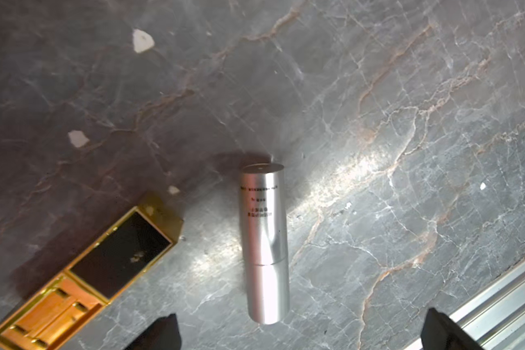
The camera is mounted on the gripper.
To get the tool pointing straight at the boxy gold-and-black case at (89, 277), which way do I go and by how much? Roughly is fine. left by 0.09m, then up by 0.00m
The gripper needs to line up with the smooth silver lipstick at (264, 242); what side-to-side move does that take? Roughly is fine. left by 0.02m
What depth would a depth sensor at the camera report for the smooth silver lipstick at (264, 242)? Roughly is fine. 0.14m
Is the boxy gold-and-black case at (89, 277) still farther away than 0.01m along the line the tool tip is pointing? yes
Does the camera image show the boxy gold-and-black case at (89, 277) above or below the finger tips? above
